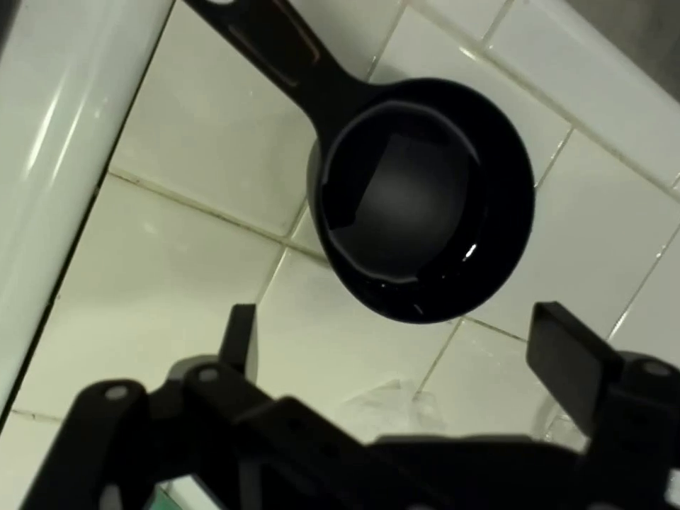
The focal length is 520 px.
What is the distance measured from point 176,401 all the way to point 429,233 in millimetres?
159

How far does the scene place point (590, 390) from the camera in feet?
0.44

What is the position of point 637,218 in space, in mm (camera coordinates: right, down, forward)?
(169, -21, 310)

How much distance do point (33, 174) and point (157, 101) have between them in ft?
0.18

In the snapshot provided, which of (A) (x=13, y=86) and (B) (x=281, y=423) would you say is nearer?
(B) (x=281, y=423)

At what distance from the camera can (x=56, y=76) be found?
180 millimetres

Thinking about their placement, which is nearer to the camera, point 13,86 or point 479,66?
point 13,86

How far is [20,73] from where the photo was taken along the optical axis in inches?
6.91

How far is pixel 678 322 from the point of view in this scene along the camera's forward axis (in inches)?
14.12

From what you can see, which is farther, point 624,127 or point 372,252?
point 624,127

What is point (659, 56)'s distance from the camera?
147.0cm

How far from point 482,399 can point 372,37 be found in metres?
0.21

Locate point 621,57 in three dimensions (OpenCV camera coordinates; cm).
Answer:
(13.7, -9.7, 26.7)

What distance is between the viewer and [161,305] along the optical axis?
0.22 meters

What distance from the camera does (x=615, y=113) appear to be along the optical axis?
0.28 meters

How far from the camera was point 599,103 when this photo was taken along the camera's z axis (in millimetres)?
271

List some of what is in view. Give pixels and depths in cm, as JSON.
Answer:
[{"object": "small black pot", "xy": [505, 205], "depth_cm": 22.6}]

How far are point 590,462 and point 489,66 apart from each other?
0.655ft
